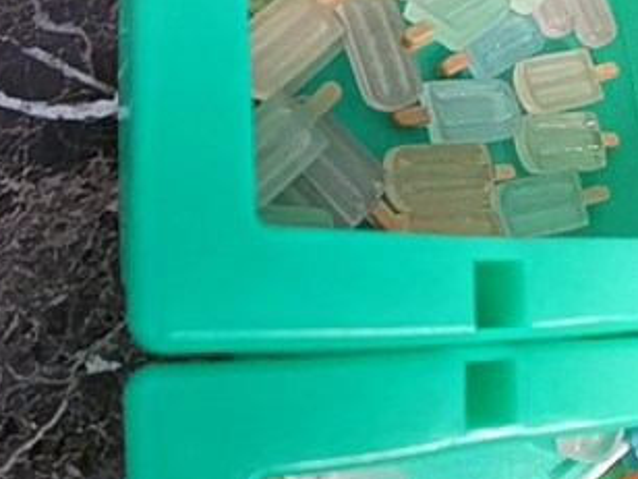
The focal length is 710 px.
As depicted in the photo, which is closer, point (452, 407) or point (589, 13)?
point (452, 407)

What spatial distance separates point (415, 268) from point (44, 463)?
0.452ft

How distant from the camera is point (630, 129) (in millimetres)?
187

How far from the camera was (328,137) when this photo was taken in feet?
0.479

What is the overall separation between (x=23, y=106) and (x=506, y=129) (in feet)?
0.414

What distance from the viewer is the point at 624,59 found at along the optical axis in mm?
190

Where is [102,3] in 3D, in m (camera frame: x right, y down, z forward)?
(-0.061, -0.070, 0.194)

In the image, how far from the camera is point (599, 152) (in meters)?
0.177

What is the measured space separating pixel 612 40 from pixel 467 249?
150 mm

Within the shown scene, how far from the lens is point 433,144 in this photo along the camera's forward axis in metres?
0.158

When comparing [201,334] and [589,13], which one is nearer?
[201,334]

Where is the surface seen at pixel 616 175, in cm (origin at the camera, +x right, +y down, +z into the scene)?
(8.1, -1.8, 18.2)

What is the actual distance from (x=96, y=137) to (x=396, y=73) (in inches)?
3.33

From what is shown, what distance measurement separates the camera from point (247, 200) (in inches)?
2.38

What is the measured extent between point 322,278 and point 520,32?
134 mm

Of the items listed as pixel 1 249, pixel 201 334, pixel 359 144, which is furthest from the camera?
pixel 1 249

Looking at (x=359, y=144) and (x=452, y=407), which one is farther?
(x=359, y=144)

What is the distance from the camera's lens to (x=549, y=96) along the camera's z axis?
0.568 ft

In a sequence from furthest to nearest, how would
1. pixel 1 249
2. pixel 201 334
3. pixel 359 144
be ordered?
1. pixel 1 249
2. pixel 359 144
3. pixel 201 334

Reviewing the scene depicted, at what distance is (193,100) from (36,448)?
139 mm

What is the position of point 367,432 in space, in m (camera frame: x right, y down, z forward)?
(0.005, 0.018, 0.064)

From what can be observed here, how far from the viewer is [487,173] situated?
6.39 inches

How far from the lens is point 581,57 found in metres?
0.178
